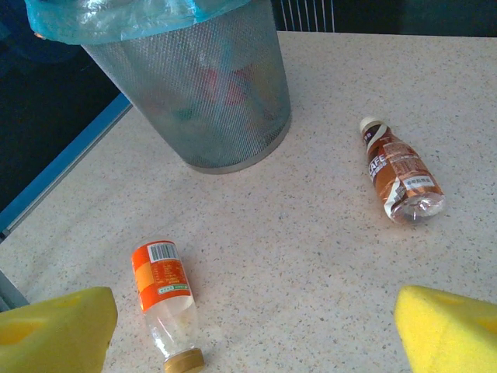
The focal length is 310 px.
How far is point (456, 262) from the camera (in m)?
0.314
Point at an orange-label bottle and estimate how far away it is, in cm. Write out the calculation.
Pixel: (158, 267)
Endpoints: (135, 281), (182, 265)
Apparent size = √((182 - 135)² + (281 - 265)²) = 50 px
Actual size ≈ 5.5 cm
Depth = focal length × actual size / apparent size = 310 × 5.5 / 50 = 34.1 cm
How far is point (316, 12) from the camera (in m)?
0.607
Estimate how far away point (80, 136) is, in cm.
70.4
